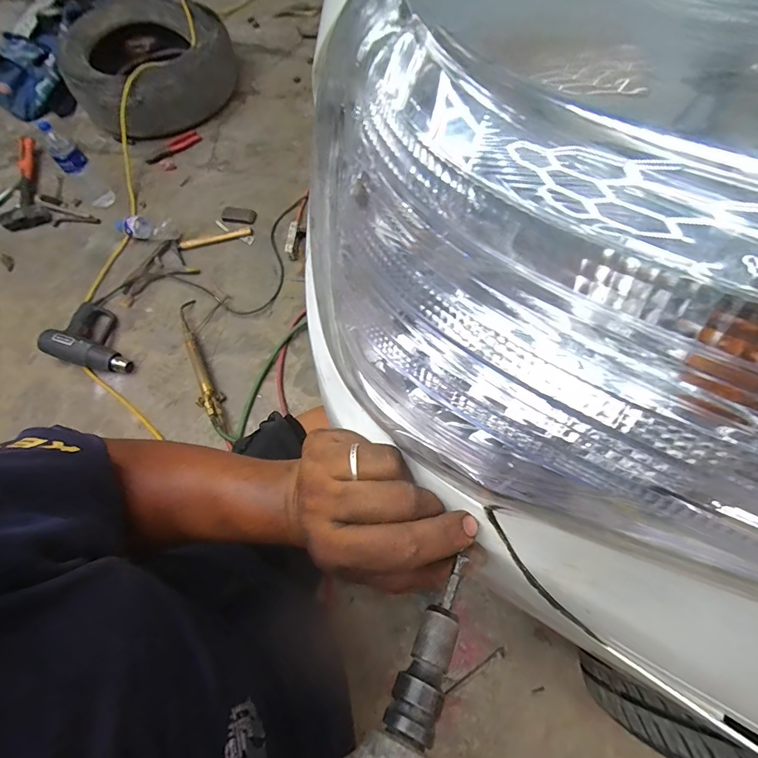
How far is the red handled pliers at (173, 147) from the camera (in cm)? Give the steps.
Opposite edges: (144, 159), (200, 135)
Real size parallel to the image plane ≈ 20.6 cm
Apparent size = √((200 - 144)² + (159 - 135)²) = 61 px
Focal length ≈ 400 px
Distance = focal length · real size / apparent size = 400 · 20.6 / 61 = 135.1 cm
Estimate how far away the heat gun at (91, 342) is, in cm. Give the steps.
Opposite edges: (39, 335), (135, 365)
Real size parallel to the image plane ≈ 25.7 cm
Apparent size = √((135 - 39)² + (365 - 335)²) = 101 px
Distance = focal length · real size / apparent size = 400 · 25.7 / 101 = 101.8 cm
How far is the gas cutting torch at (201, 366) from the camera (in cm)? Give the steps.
Opposite edges: (184, 302), (226, 432)
Real size parallel to the image plane ≈ 33.9 cm
Apparent size = √((226 - 184)² + (432 - 302)²) = 137 px
Distance = focal length · real size / apparent size = 400 · 33.9 / 137 = 99.0 cm
